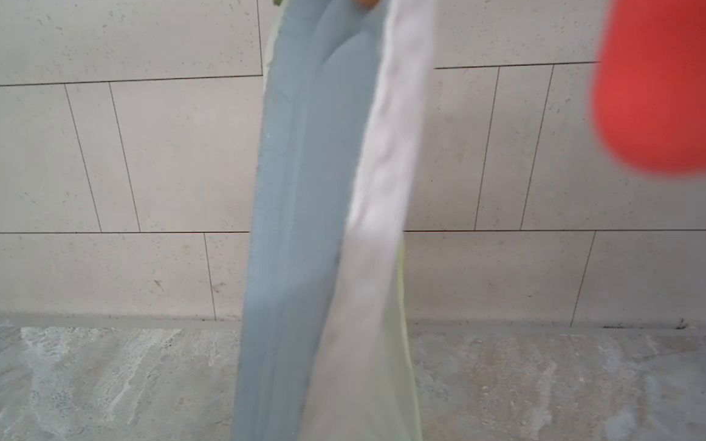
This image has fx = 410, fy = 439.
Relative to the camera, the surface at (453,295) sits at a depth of 377 mm.
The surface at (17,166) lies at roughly 316 mm from the camera.
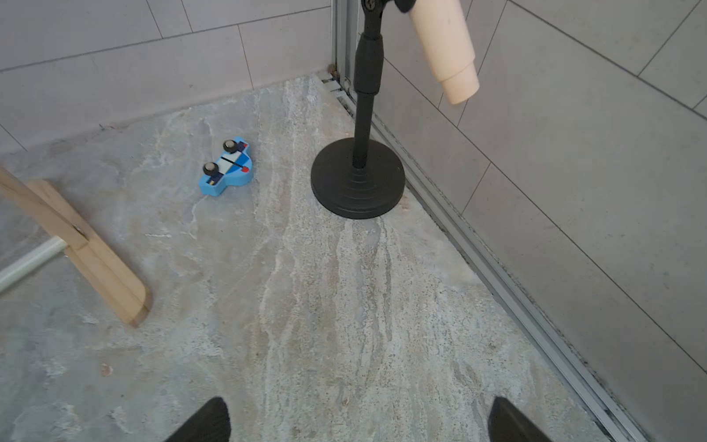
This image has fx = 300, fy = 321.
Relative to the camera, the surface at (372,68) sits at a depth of 253 mm.
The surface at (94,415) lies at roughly 222 mm from the camera.
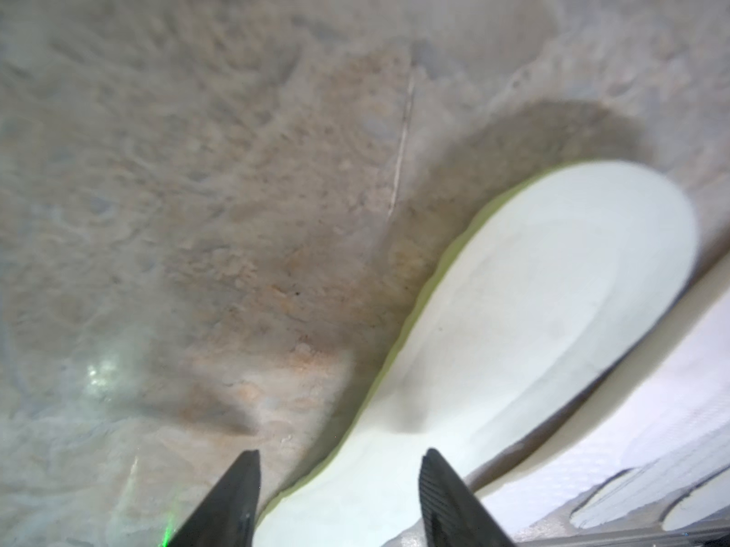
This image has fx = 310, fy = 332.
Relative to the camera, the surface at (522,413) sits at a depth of 114 mm.
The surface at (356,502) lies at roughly 130 mm from the camera.
